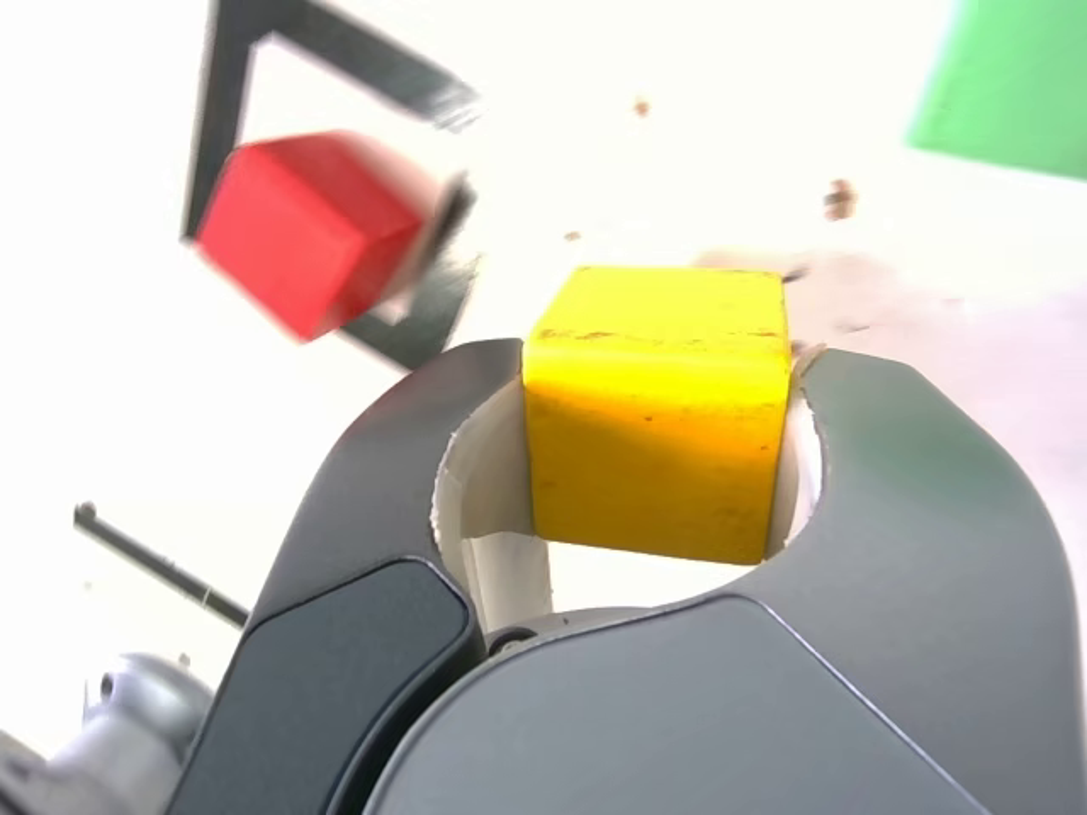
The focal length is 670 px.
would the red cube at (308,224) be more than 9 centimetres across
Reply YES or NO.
NO
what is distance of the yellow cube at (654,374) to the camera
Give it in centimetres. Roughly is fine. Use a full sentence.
Looking through the camera, the yellow cube at (654,374) is about 9 centimetres away.
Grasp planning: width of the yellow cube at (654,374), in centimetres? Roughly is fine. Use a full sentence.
The span of the yellow cube at (654,374) from edge to edge is 4 centimetres.
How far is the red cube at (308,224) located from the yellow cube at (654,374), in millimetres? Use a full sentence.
The direct distance between the red cube at (308,224) and the yellow cube at (654,374) works out to 117 millimetres.
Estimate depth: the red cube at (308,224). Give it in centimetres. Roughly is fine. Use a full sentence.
Seen from the camera, the red cube at (308,224) lies at a depth of 17 centimetres.
